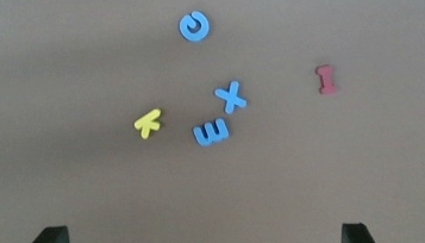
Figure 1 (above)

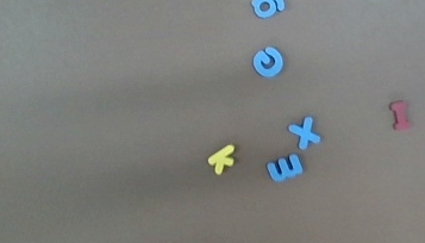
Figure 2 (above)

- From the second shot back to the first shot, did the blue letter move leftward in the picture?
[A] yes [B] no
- A
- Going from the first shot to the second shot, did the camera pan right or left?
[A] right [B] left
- B
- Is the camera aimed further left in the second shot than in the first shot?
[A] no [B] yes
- B
